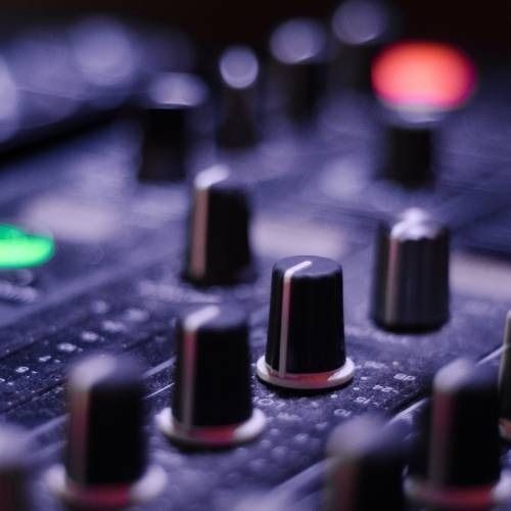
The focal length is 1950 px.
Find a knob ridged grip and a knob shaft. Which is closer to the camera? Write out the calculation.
Knob ridged grip: at (411, 273), depth ≈ 24.1 cm
Knob shaft: at (106, 436), depth ≈ 19.6 cm
Comparison: 19.6 < 24.1
Closer to the camera: knob shaft
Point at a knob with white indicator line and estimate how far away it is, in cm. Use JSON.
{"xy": [212, 380], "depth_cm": 20.6}
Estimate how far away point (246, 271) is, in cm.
25.8
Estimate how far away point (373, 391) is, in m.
0.22
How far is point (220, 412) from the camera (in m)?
0.21
